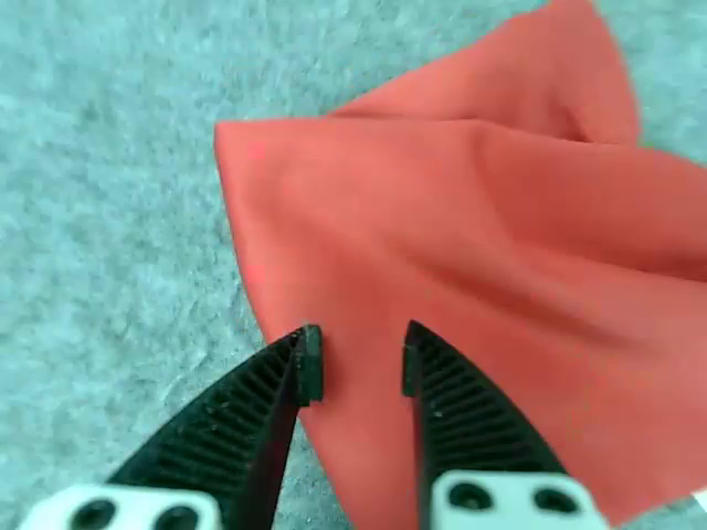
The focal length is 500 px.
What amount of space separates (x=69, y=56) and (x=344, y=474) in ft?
0.49

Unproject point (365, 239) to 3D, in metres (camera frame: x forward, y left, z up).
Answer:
(0.150, -0.008, 0.006)

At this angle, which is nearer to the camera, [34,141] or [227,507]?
[227,507]

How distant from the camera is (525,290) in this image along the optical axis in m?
0.15

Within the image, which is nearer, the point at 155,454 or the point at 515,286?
the point at 155,454

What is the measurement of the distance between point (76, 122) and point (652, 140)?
19.2cm

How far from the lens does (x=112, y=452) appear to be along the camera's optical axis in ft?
0.53

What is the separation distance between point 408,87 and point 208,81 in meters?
0.06

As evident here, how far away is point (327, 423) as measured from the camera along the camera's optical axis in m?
0.15

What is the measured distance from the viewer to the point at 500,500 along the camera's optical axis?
72mm

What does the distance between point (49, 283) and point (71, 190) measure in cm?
2.9

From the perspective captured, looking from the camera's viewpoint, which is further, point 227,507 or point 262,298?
point 262,298

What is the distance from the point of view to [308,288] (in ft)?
0.49

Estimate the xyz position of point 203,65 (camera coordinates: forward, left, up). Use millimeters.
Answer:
(155, 42, 59)

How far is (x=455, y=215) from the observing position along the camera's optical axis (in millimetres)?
150

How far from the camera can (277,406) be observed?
10.1 cm

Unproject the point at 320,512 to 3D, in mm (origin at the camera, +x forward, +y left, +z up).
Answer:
(173, 6, -87)

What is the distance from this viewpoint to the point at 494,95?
0.513ft

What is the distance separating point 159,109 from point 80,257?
5.1cm

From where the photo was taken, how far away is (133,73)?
15.2 cm
